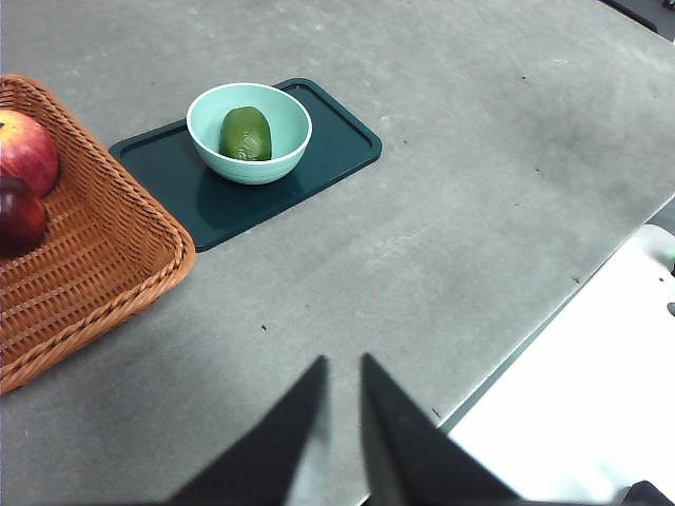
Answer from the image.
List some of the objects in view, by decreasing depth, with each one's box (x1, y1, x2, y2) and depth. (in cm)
- mint green bowl: [187, 83, 312, 184]; 51.4 cm
- green avocado: [219, 106, 272, 161]; 48.3 cm
- dark green tray: [110, 78, 382, 252]; 47.7 cm
- brown wicker basket: [0, 75, 195, 393]; 42.0 cm
- red apple: [0, 109, 58, 196]; 39.7 cm
- red apple: [0, 176, 46, 257]; 37.5 cm

